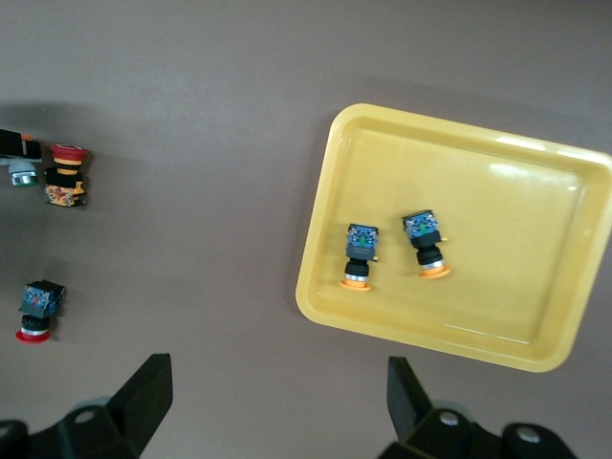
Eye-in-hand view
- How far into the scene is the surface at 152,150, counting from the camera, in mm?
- 470mm
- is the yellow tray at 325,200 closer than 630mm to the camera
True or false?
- True
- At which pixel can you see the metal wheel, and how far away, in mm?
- This image doesn't seem to have a metal wheel in it.
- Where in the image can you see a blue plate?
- I can't find the blue plate in this picture.
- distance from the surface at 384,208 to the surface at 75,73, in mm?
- 427mm
